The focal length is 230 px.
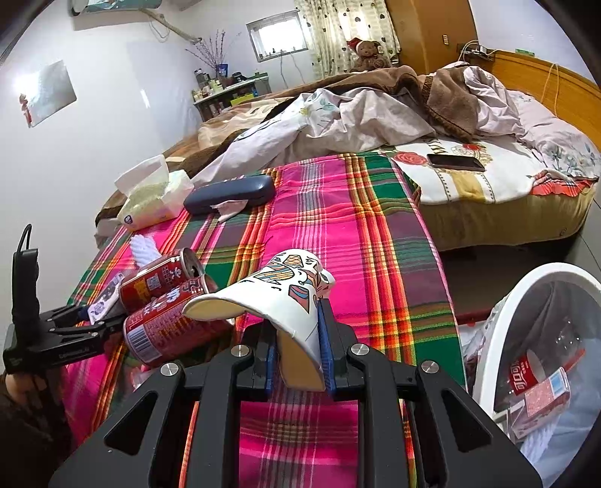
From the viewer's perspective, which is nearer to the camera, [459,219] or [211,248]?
[211,248]

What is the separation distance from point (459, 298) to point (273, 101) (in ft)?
4.54

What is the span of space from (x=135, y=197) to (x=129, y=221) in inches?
1.83

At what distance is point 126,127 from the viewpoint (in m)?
1.19

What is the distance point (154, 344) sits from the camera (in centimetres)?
14.0

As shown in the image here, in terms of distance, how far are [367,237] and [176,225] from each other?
0.29 m

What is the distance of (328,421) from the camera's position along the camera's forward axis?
0.11m

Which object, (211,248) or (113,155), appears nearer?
(211,248)

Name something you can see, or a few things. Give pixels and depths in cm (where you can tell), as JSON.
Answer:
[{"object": "squashed patterned paper cup", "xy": [278, 300], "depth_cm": 9.3}, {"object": "white trash bin", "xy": [500, 323]}, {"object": "phone", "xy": [455, 162], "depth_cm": 46.5}]

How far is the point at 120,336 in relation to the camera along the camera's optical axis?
0.20 m

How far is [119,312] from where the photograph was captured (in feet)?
0.58

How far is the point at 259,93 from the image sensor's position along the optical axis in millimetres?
1870

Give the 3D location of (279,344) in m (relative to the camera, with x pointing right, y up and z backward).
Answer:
(-0.006, -0.040, -0.093)

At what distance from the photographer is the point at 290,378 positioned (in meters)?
0.10

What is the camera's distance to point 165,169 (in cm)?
32.9

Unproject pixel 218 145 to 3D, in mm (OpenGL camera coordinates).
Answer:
(-199, 272, -541)

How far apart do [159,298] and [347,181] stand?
0.835ft

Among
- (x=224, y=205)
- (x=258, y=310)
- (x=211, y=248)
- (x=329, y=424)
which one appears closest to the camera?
(x=258, y=310)
